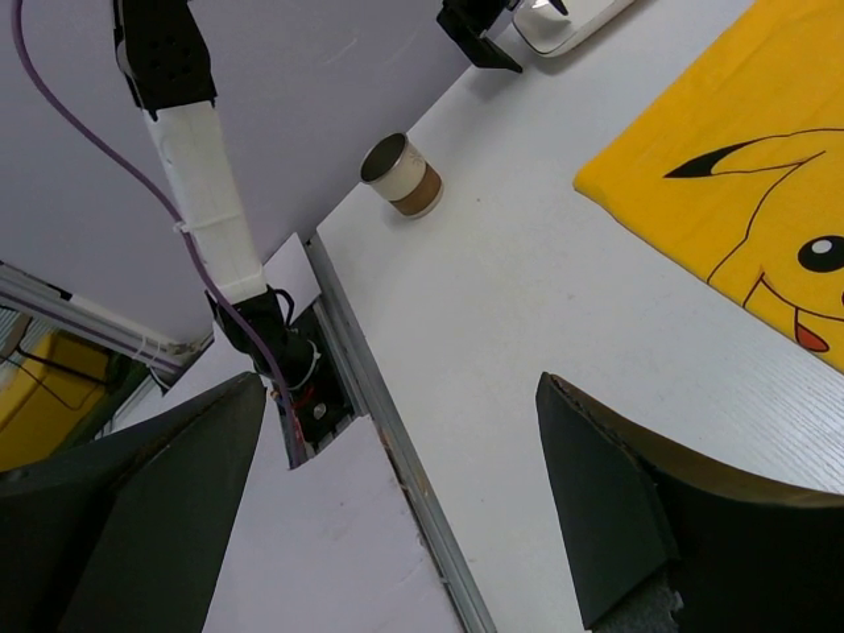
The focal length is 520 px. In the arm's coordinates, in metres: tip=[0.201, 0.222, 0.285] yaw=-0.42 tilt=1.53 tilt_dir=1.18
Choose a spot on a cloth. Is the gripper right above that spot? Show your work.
Cloth: pixel (725, 177)
Going straight down, the gripper lands at: (667, 555)
Error right in the image ~ 0.121 m
Error up in the image ~ 0.268 m
Image right, in the arm's axes = (cos(yaw), sin(yaw)) = (cos(-0.42), sin(-0.42)) = (0.913, -0.408)
Image up, in the arm's axes = (-sin(yaw), cos(yaw)) = (0.408, 0.913)
Move = error right * image right + error up * image up = 0.121 * (0.913, -0.408) + 0.268 * (0.408, 0.913) = (0.220, 0.195) m
Goal = tip + move = (0.201, 0.222) + (0.220, 0.195) = (0.421, 0.417) m
Distance to move = sqrt(0.220**2 + 0.195**2) = 0.294 m
Lined up (within 0.02 m)? 0.294 >= 0.02, so no
